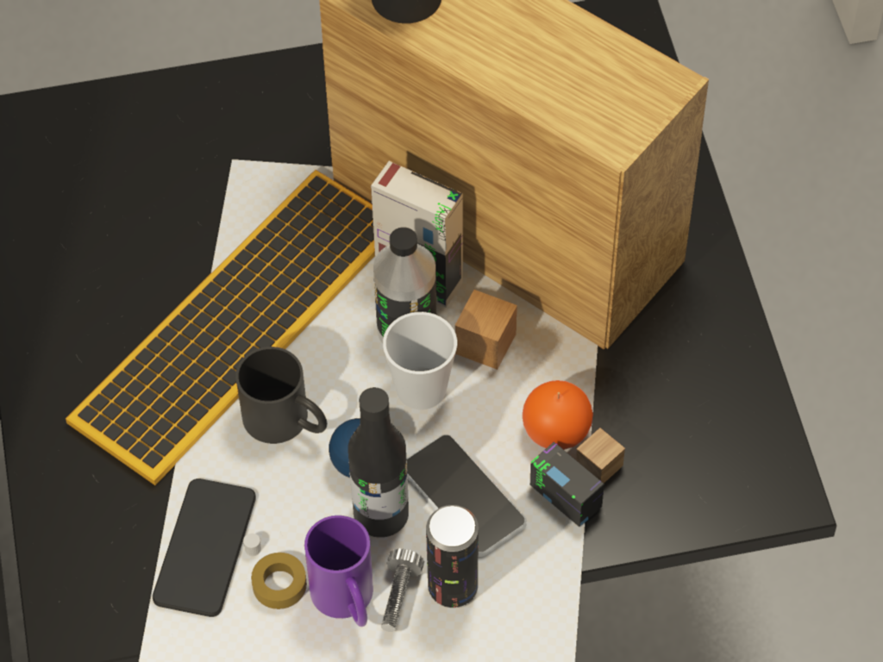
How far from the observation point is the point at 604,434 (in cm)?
251.1

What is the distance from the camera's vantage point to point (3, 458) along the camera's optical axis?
3.404 metres

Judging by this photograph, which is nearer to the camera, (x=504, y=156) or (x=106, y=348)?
(x=504, y=156)

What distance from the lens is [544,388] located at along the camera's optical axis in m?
2.509

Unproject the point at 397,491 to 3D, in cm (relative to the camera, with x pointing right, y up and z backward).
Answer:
(-4.5, -16.8, -241.8)

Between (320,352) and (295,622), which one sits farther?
(320,352)

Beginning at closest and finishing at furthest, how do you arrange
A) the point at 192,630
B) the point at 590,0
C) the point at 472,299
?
1. the point at 192,630
2. the point at 472,299
3. the point at 590,0

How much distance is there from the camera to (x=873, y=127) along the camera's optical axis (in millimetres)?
3729

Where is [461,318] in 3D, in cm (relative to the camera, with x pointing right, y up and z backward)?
(2.2, 1.4, -257.0)

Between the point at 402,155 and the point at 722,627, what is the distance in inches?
38.77

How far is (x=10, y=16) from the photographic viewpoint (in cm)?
387.6

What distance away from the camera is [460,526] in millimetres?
2339

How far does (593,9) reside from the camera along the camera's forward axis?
9.505 ft

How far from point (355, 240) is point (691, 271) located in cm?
38.8

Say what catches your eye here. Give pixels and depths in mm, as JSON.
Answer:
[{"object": "cap", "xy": [252, 545], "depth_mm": 2459}]

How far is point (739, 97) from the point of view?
3765 millimetres

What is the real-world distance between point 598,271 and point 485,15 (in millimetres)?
299

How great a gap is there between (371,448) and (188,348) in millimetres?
342
